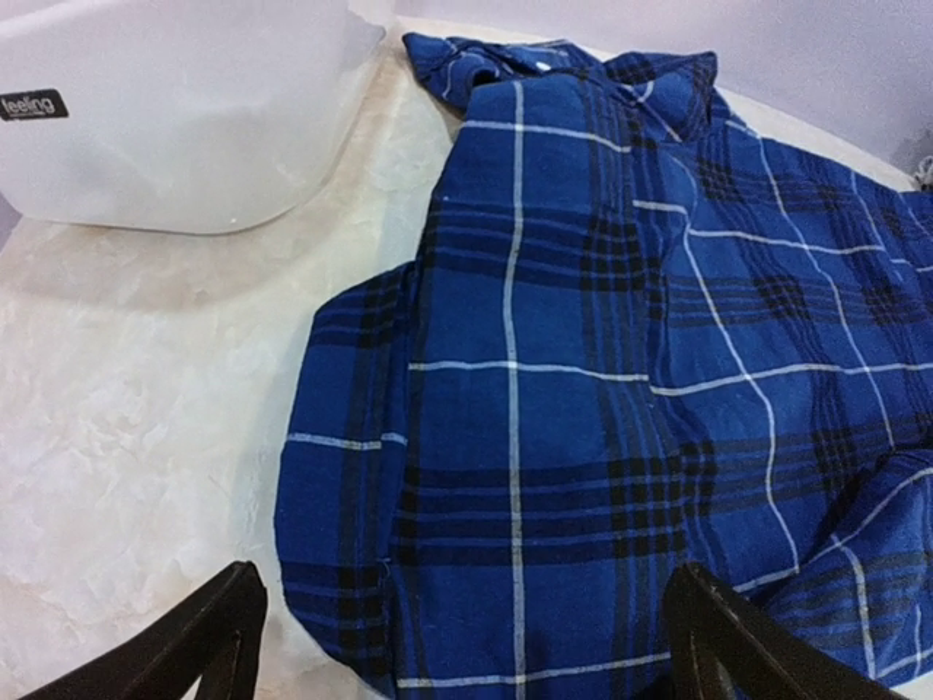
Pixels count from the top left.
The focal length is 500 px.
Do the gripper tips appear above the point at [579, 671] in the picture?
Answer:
yes
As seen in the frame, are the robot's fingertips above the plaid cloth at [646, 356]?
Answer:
no
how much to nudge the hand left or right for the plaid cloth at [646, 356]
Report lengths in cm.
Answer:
right 8.6
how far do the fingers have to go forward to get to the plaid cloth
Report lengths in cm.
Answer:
13.9
